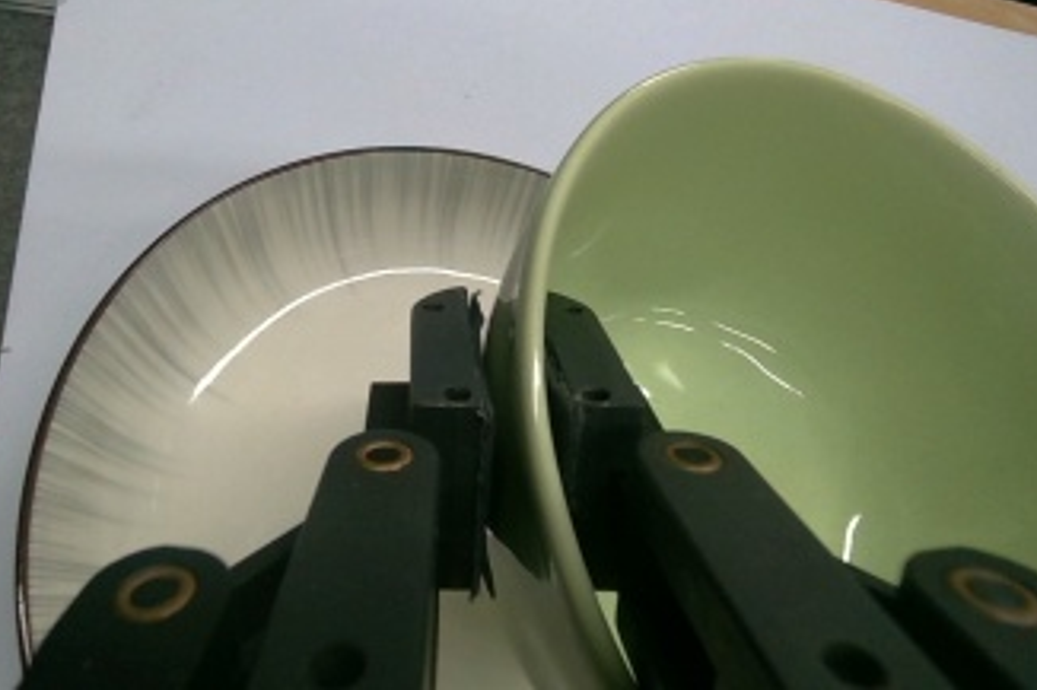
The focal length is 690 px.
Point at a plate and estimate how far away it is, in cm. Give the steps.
Position in the image: (246, 332)
Edges: (20, 618), (427, 150)
Apparent span = √((427 - 20)² + (618 - 150)²) = 620 px
Actual span ≈ 13.2 cm
Depth = focal length × actual span / apparent span = 690 × 13.2 / 620 = 14.7 cm
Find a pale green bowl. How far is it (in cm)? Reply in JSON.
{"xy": [835, 284], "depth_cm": 13.1}
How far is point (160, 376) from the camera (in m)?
0.143
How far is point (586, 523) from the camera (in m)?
0.071
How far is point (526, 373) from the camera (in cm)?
7.4
